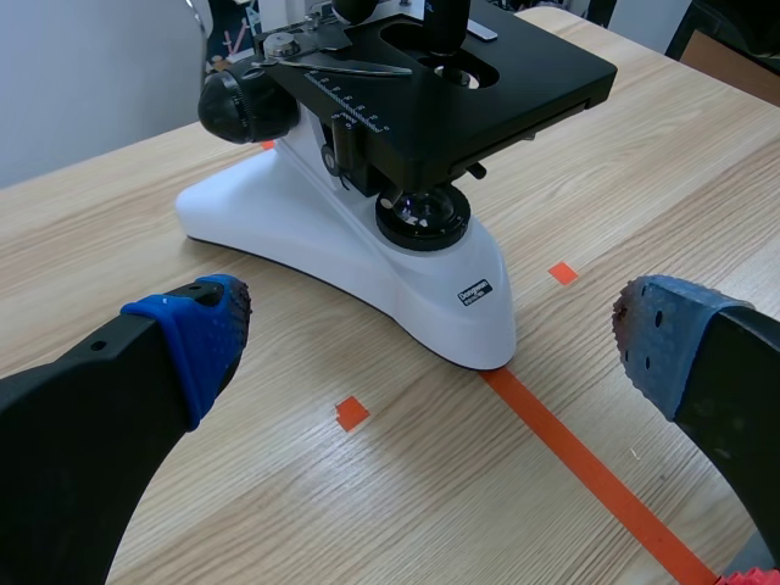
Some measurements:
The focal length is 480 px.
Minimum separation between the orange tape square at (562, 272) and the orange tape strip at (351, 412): 0.20 m
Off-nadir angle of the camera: 39°
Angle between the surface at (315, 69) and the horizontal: 12°
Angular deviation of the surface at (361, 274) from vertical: 10°
